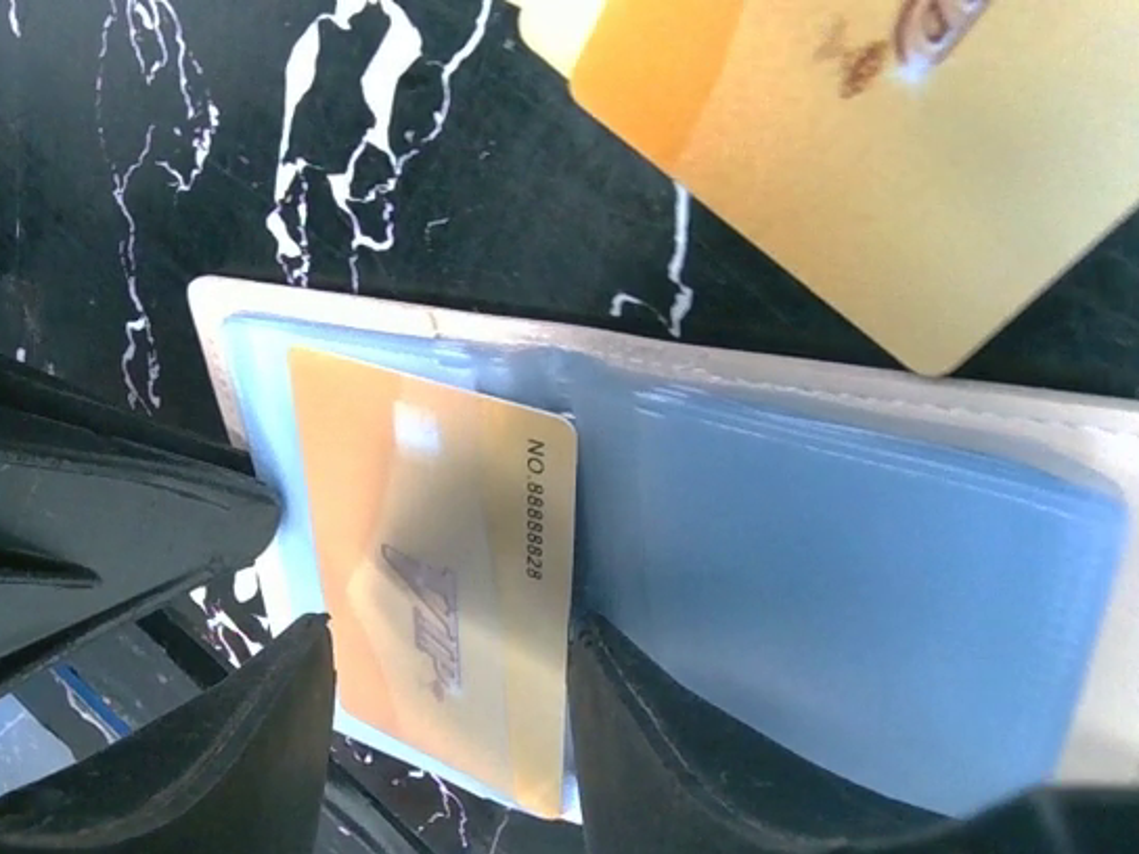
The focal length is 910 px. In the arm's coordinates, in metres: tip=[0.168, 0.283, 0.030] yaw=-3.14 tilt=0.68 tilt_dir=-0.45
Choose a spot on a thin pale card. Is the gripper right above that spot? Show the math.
Thin pale card: at (436, 461)
Where the gripper would land: (480, 598)
Error right in the image ≈ -0.009 m
Error up in the image ≈ 0.025 m
Image right, in the arm's axes = (cos(yaw), sin(yaw)) = (cos(-3.14), sin(-3.14)) = (-1.000, -0.002)
Image up, in the arm's axes = (-sin(yaw), cos(yaw)) = (0.002, -1.000)
Move = error right · image right + error up · image up = -0.009 · (-1.000, -0.002) + 0.025 · (0.002, -1.000) = (0.009, -0.025) m
Target = tip + move = (0.168, 0.283) + (0.009, -0.025) = (0.177, 0.258) m
Distance to move = √(0.009² + (-0.025)²) = 0.027 m
Lined up (within 0.02 m)? 0.027 ≥ 0.02, so no
